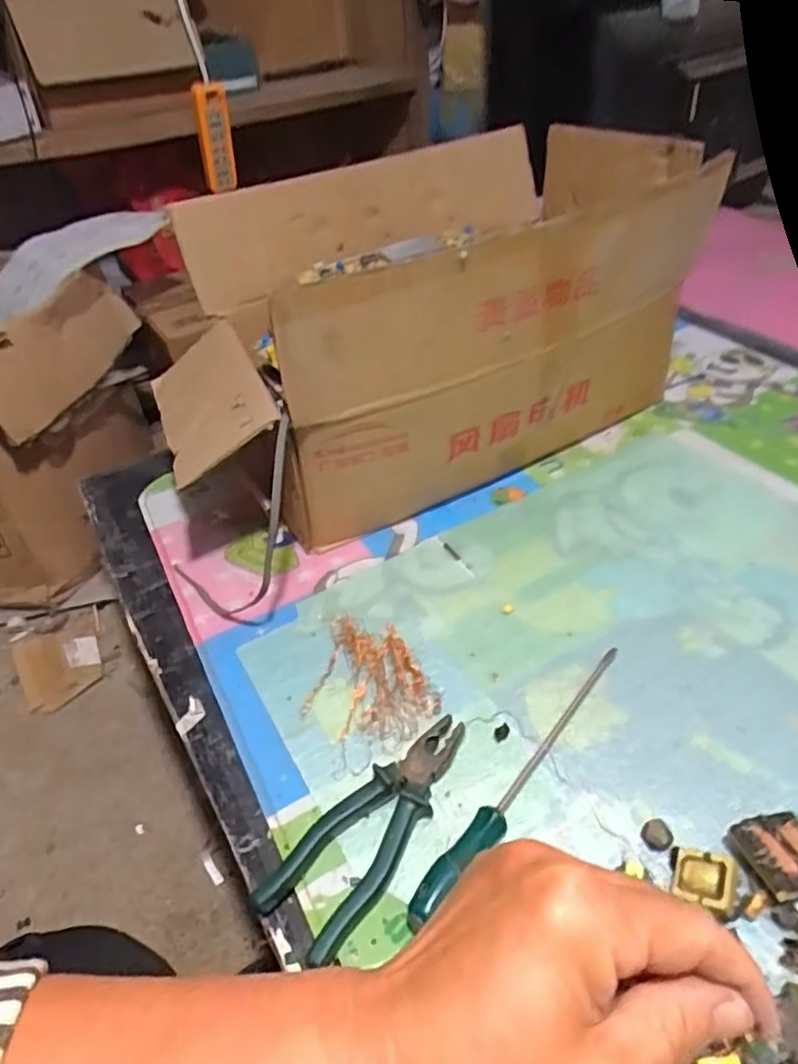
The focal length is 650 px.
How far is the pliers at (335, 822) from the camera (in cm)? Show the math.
Edge pixels: (435, 723), (269, 914)
True span parallel to the image plane ≈ 19.0 cm
Apparent span = √((435 − 269)² + (914 − 723)²) = 253 px
Depth = focal length × true span ÷ apparent span = 650 × 19.0 ÷ 253 = 48.8 cm
